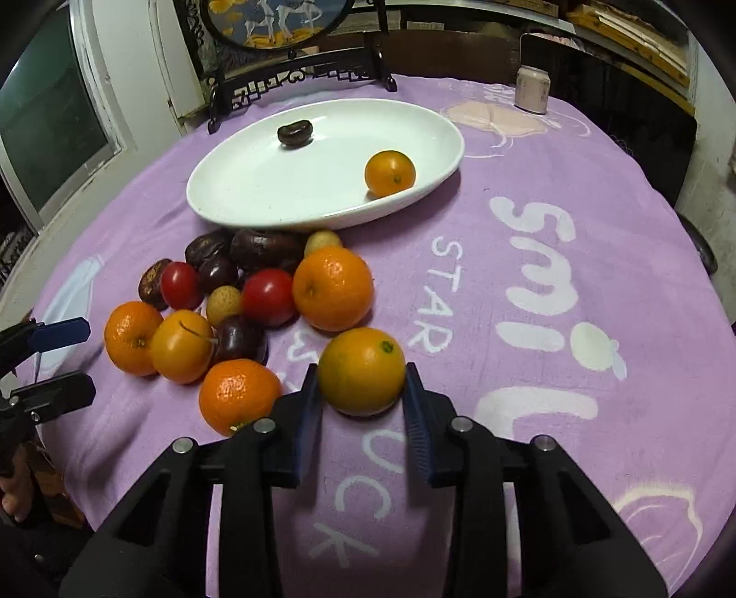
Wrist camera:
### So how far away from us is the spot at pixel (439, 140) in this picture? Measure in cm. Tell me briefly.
The depth is 22.8 centimeters.

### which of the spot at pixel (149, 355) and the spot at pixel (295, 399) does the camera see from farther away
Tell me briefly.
The spot at pixel (149, 355) is deeper.

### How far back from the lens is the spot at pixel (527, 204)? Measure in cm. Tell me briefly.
Roughly 19.2 centimeters from the viewpoint.

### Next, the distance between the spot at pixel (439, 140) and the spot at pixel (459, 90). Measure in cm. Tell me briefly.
That's roughly 36.1 centimeters.

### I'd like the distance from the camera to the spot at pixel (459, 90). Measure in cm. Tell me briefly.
Depth: 42.9 centimeters.

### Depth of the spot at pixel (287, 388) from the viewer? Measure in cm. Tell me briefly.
Maybe 13.0 centimeters.

